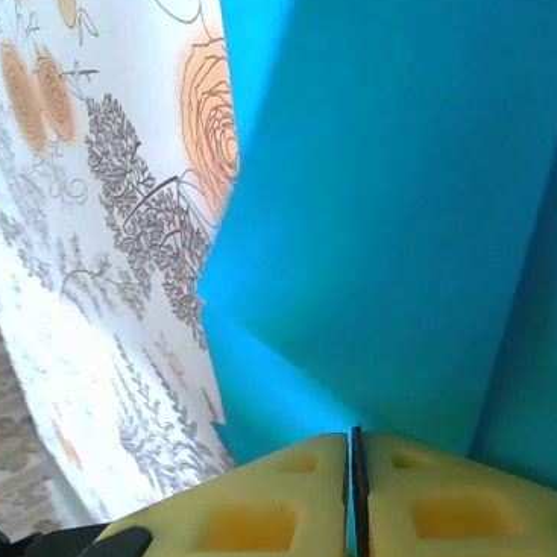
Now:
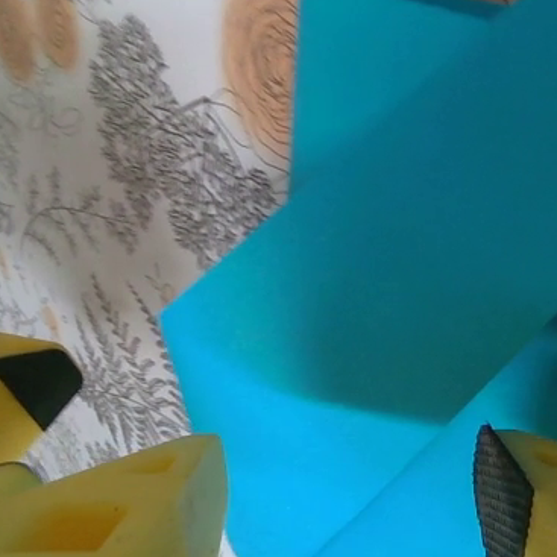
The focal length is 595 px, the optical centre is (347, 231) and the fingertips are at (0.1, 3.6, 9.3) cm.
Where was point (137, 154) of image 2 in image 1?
[132, 226]
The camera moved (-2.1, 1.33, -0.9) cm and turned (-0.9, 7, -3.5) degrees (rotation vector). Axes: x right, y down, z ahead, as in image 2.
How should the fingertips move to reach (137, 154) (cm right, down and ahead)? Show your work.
In image 1: (132, 226)
Lens distortion: small
With the camera's turn undone = (132, 226) rotated by (0.9, -7, 3.5) degrees = (47, 200)
Disparity in x = 47 - 137 = -90 px
Pixels from centre = 47 - 347 = -300 px
Depth = (focal length · move right - pixels from centre · move ahead) / disparity = (595 · (-2.1) - (-300) · (-0.9)) / (-90) = (-1249.5 - 270) / (-90) = -1519.5 / (-90) = 16.9 cm
Right of the camera = (x - centre x) · depth / focal length = (137 - 347) · 16.9 / 595 = -6.0 cm
Down from the camera = (y - centre y) · depth / focal length = (154 - 231) · 16.9 / 595 = -2.2 cm
Offset = (right, down, depth) - fingertips = (-6.0, -2.2, 16.9) - (0.1, 3.6, 9.3) = (-6.1, -5.8, 7.6) cm
Between the fingers? no
